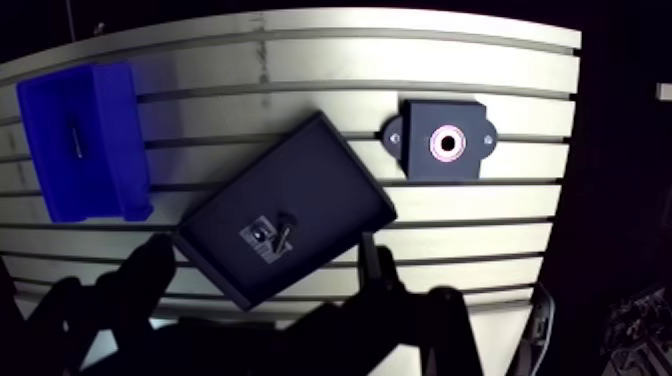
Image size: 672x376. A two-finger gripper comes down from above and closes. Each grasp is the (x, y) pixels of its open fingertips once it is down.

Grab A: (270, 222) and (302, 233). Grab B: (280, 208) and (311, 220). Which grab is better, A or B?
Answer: A

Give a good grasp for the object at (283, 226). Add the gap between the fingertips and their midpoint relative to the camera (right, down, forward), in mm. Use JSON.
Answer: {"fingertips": [[268, 227], [299, 240]], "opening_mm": 35, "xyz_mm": [-51, 38, 405]}

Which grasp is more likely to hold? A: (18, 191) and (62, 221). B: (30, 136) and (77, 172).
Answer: B

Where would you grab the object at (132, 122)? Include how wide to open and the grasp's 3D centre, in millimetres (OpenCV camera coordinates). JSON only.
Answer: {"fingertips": [[61, 55], [65, 91]], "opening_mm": 37, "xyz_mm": [-261, -122, 290]}

